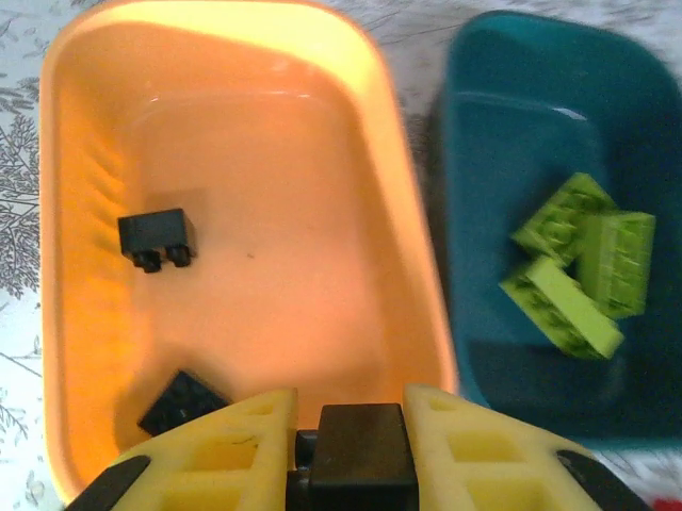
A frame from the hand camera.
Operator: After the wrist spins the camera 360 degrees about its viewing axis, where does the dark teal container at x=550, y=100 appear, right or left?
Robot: right
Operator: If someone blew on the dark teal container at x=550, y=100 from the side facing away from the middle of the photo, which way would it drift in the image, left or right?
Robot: left
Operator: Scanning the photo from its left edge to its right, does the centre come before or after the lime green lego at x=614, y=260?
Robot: before
